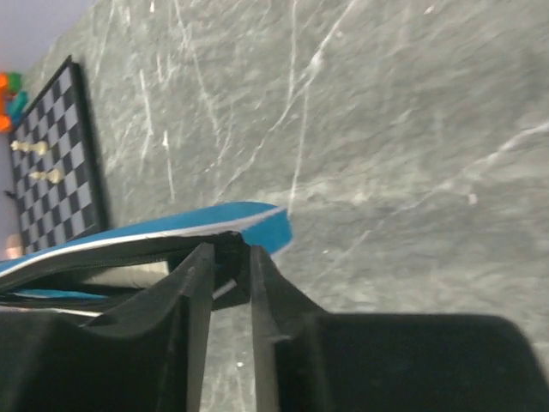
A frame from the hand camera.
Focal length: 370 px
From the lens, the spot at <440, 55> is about 29.8 centimetres away.
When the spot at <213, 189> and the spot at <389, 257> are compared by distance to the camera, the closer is the spot at <389, 257>.
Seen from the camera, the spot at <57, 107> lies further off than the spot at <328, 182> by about 27.9 centimetres.
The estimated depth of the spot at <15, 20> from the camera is 61.8 centimetres.
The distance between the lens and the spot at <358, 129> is 33.7 centimetres.
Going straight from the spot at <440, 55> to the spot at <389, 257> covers 16.6 centimetres.
